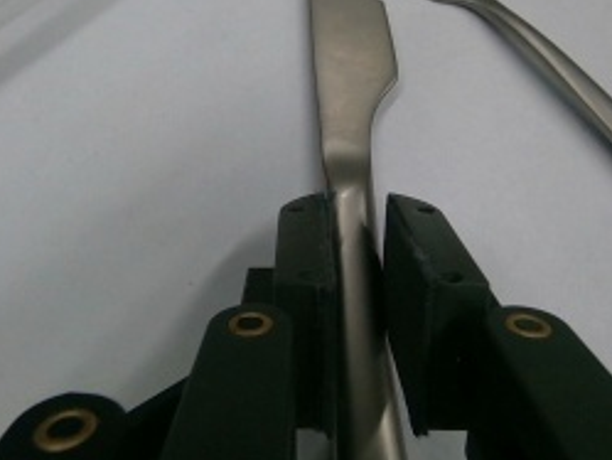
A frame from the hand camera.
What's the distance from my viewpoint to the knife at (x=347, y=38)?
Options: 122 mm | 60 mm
122 mm
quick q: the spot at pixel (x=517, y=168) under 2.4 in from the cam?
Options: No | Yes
No
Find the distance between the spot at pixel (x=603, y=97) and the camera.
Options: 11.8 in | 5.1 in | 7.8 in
5.1 in
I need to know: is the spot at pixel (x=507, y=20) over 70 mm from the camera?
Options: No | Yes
Yes
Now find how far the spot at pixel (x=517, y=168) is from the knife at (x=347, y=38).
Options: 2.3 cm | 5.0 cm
5.0 cm
